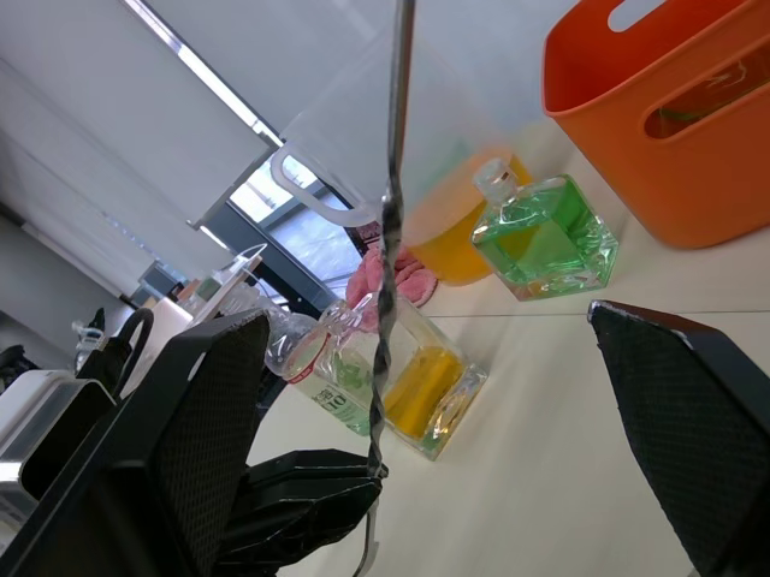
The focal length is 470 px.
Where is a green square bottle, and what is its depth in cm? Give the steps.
Position in the image: (538, 233)
Edge pixels: (487, 162), (580, 291)
Size in the image = sqrt((580 - 487)^2 + (291 - 162)^2) = 159 px
Real size ≈ 13.3 cm
Distance from the camera = focal length * real size / size in the image = 470 * 13.3 / 159 = 39.3 cm
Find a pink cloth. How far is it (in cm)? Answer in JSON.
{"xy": [415, 281], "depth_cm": 61.4}
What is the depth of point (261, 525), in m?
0.142
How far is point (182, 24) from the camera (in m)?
1.082
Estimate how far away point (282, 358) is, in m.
0.434
